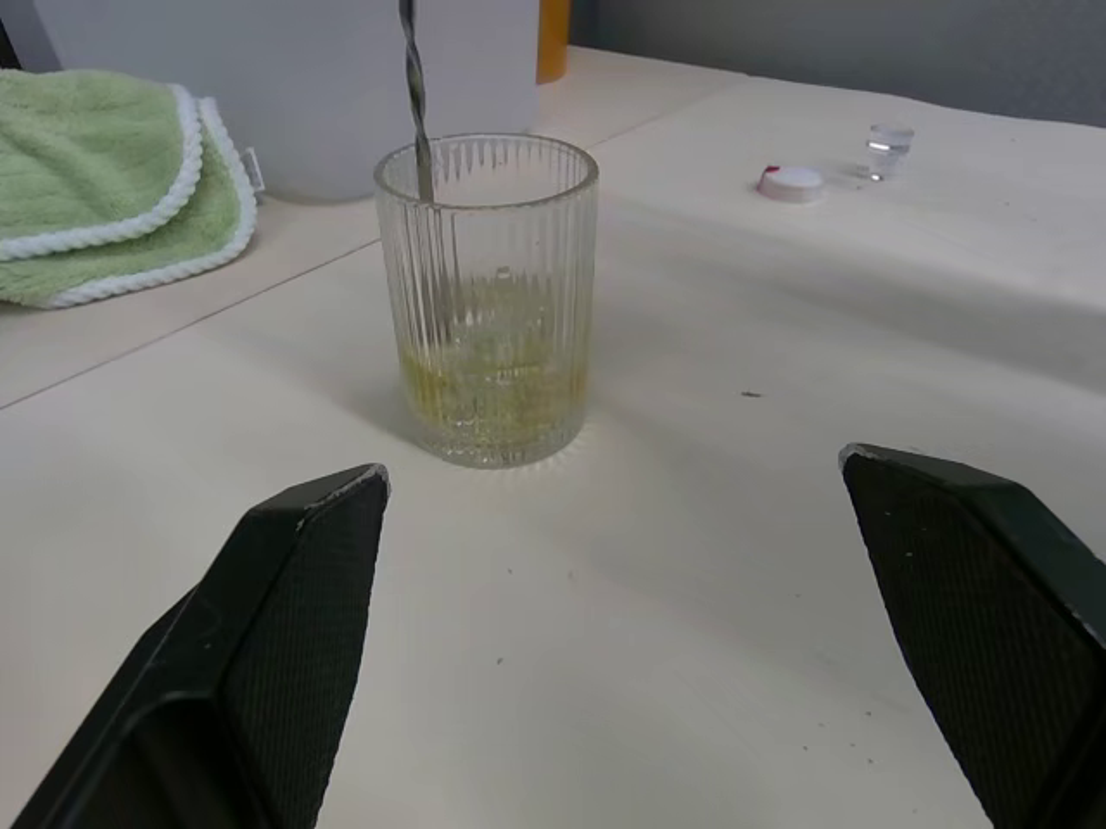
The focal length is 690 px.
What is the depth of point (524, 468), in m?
0.240
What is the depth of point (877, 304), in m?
0.330
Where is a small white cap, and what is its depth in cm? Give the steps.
Location: (797, 185)
Edge pixels: (759, 183), (823, 187)
Apparent size = √((823 − 759)² + (187 − 183)²) = 64 px
Actual size ≈ 3.9 cm
Depth = focal length × actual size ÷ apparent size = 690 × 3.9 ÷ 64 = 42.0 cm
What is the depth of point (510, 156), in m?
0.229
